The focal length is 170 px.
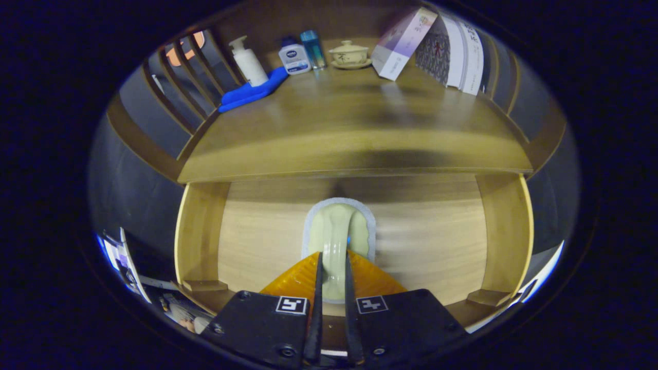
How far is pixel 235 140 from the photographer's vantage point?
20.2 centimetres

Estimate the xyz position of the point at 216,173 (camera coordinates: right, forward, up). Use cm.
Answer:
(-15.3, 17.9, 2.7)

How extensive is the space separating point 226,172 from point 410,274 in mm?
290

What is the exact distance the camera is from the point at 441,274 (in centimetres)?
18.5

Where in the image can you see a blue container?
(312, 49)

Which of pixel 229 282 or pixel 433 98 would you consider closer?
pixel 433 98

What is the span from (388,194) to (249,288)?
297 millimetres

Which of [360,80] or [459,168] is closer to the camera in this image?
[459,168]

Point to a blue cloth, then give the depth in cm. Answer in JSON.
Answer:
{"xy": [252, 92], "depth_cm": 24.3}

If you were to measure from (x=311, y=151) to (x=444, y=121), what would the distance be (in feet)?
0.53

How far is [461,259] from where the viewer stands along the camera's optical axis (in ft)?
0.62

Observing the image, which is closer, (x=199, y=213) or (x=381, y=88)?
(x=381, y=88)

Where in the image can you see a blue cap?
[288,42]

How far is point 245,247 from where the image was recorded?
9.70 inches

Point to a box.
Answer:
(402, 43)

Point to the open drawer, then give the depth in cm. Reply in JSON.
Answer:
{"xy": [432, 241], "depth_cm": 21.1}

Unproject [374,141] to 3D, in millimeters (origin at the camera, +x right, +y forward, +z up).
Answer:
(39, 154, 57)

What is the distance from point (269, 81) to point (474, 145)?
37.4 cm

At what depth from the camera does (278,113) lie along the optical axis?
0.21 meters

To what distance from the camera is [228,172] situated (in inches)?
6.85

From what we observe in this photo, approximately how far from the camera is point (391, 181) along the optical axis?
260 millimetres

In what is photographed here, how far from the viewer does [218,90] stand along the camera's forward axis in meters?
0.24

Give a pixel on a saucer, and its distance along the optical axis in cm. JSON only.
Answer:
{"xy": [351, 67], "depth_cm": 24.5}
